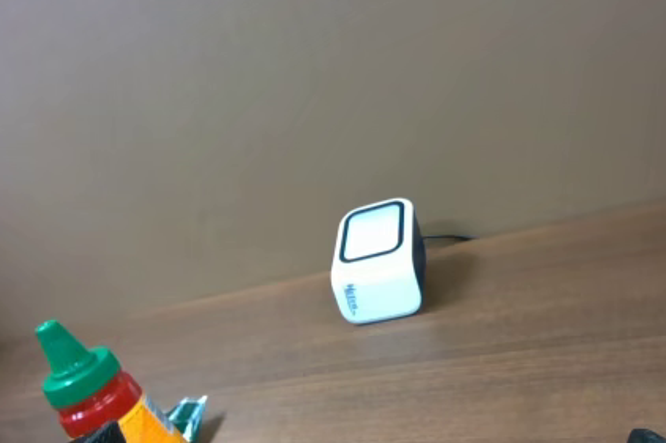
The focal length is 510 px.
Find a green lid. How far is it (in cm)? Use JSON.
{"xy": [86, 368], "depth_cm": 28.5}
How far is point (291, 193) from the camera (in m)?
0.664
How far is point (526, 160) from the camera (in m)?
0.574
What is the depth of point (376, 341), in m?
0.505
